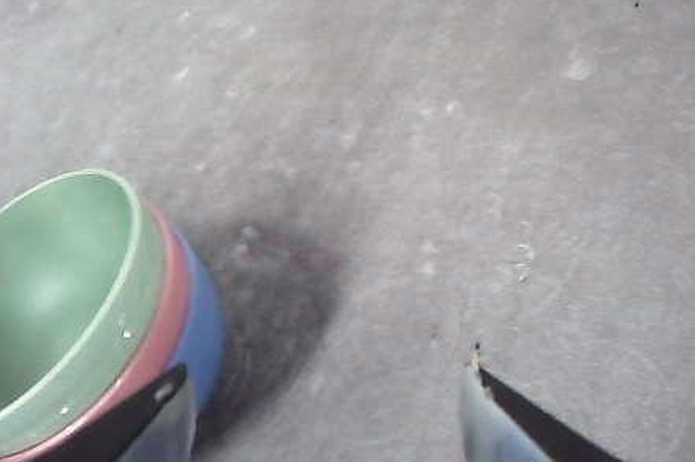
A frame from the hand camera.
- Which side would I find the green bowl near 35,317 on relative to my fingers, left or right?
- Looks like left.
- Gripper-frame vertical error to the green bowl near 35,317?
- It's 111 mm down in the gripper's frame.
